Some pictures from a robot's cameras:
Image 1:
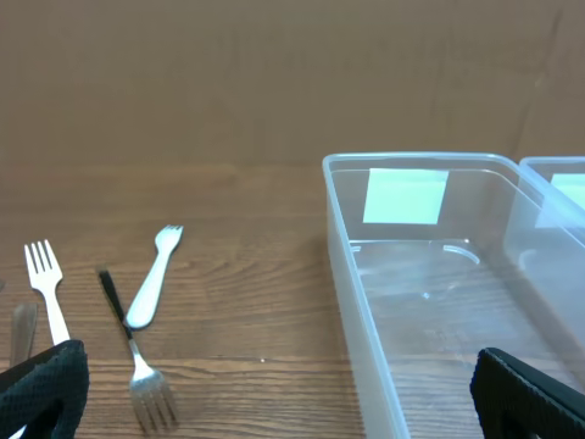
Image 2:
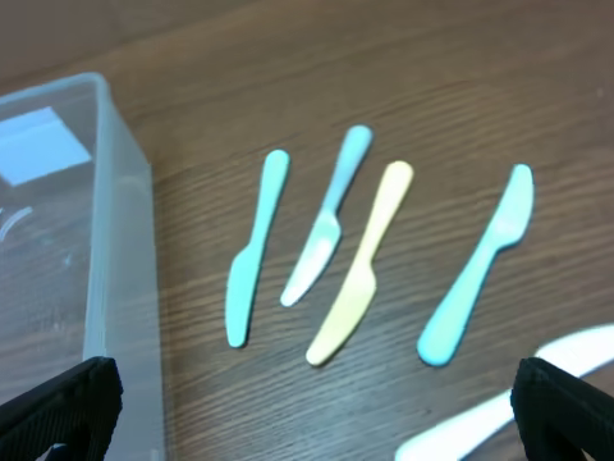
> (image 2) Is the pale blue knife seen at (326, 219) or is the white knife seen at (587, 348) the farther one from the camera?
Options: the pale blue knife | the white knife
the pale blue knife
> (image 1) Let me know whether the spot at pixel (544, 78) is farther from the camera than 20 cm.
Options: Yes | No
Yes
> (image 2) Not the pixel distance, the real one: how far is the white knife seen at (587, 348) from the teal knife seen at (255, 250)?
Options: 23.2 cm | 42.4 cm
23.2 cm
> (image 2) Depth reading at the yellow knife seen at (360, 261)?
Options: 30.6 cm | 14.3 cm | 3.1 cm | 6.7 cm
30.6 cm
